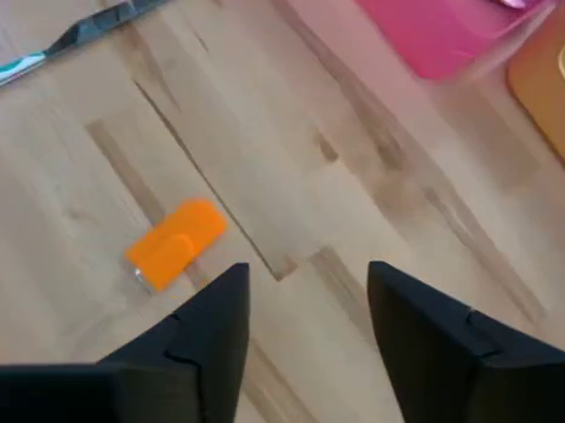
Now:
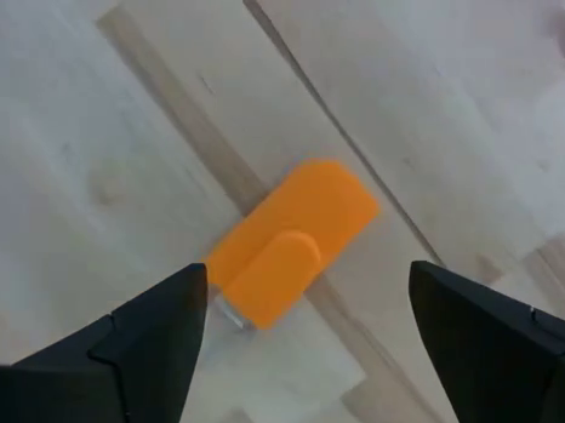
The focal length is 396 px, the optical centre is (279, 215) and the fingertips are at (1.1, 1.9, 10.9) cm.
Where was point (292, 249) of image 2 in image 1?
[178, 244]
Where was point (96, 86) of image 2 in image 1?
[80, 157]
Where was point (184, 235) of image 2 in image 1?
[119, 237]
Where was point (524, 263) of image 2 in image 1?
[310, 260]
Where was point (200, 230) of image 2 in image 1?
[128, 234]
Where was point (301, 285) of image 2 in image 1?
[182, 263]
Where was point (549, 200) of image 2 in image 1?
[321, 226]
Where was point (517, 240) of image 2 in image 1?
[304, 247]
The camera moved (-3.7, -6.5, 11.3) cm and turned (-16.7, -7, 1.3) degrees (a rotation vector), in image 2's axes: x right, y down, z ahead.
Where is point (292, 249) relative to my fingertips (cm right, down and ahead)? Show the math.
Match in image 1: (178, 244)
Lens distortion: small
Corrected for the turn = (178, 244) rotated by (16.7, 7, -1.3) degrees = (226, 129)
Disparity in y = 129 - 249 = -120 px
Pixels from centre = 129 - 215 = -86 px
Depth = (focal length · move down - pixels from centre · move ahead) / disparity = (396 · (-6.5) - (-86) · 11.3) / (-120) = (-2574 - (-971.8)) / (-120) = -1602.2 / (-120) = 13.4 cm
Right of the camera = (x - centre x) · depth / focal length = (292 - 279) · 13.4 / 396 = 0.4 cm
Down from the camera = (y - centre y) · depth / focal length = (249 - 215) · 13.4 / 396 = 1.2 cm
Offset = (right, down, depth) - fingertips = (0.4, 1.2, 13.4) - (1.1, 1.9, 10.9) = (-0.7, -0.7, 2.5) cm
Would closing now pinch that exact spot? no
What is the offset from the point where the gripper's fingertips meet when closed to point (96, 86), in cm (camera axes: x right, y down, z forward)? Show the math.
Match in image 1: (80, 157)
Lens distortion: small
Corrected for the turn = (80, 157) rotated by (16.7, 7, -1.3) degrees = (121, 41)
Disparity in y = 41 - 86 = -45 px
Pixels from centre = 41 - 215 = -174 px
Depth = (focal length · move down - pixels from centre · move ahead) / disparity = (396 · (-6.5) - (-174) · 11.3) / (-45) = (-2574 - (-1966.2)) / (-45) = -607.8 / (-45) = 13.5 cm
Right of the camera = (x - centre x) · depth / focal length = (96 - 279) · 13.5 / 396 = -6.2 cm
Down from the camera = (y - centre y) · depth / focal length = (86 - 215) · 13.5 / 396 = -4.4 cm
Offset = (right, down, depth) - fingertips = (-6.2, -4.4, 13.5) - (1.1, 1.9, 10.9) = (-7.3, -6.3, 2.6) cm
Would closing now pinch that exact spot? no
